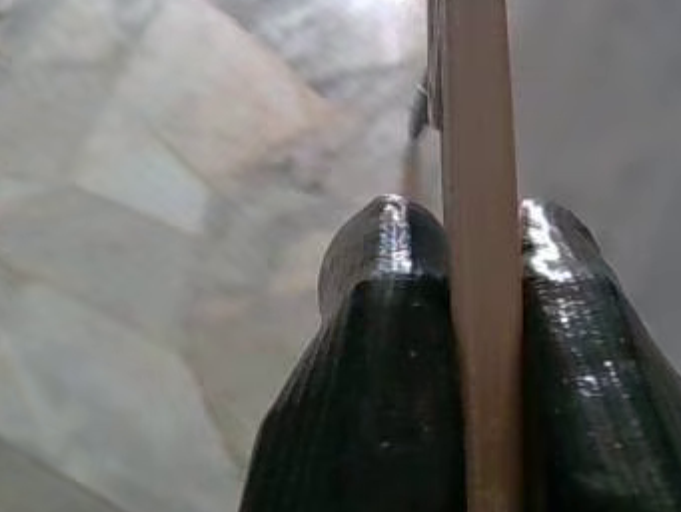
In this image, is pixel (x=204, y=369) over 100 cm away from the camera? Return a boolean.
False
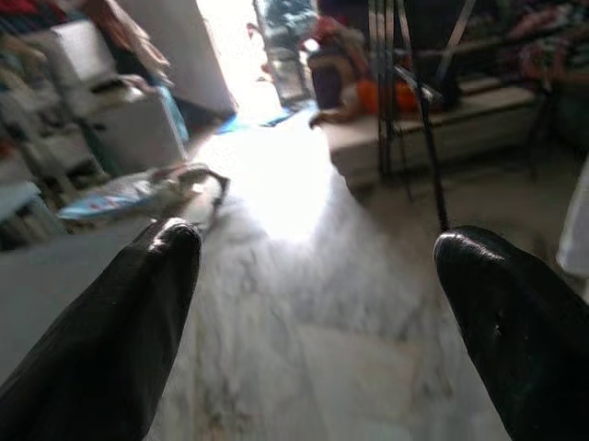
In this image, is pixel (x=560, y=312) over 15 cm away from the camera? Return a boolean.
False
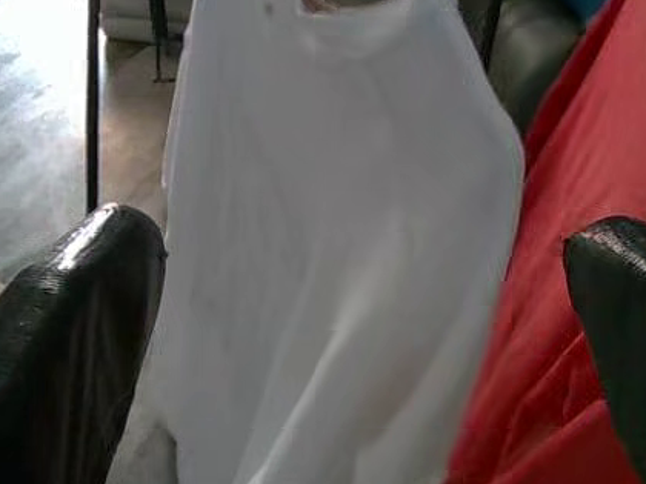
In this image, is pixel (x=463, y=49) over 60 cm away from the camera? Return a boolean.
False
